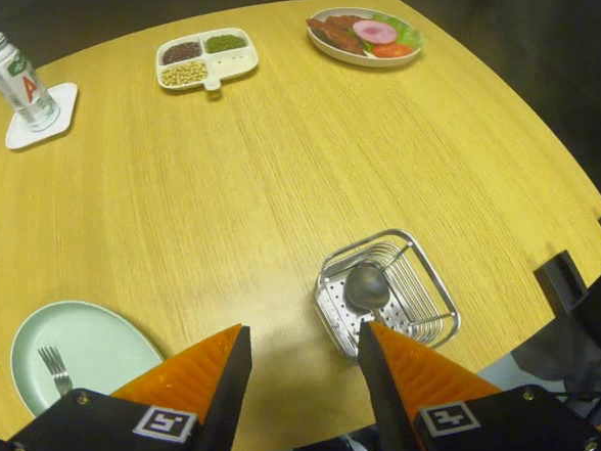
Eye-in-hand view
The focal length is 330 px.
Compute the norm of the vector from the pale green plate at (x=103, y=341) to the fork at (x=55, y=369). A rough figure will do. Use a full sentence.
The actual distance between the pale green plate at (x=103, y=341) and the fork at (x=55, y=369) is close to 78 mm.
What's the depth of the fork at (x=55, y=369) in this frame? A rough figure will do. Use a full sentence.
As far as I can tell, the fork at (x=55, y=369) is 244 mm from the camera.
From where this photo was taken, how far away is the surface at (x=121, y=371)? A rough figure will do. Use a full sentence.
The z-distance from the camera to the surface at (x=121, y=371) is 257 mm.
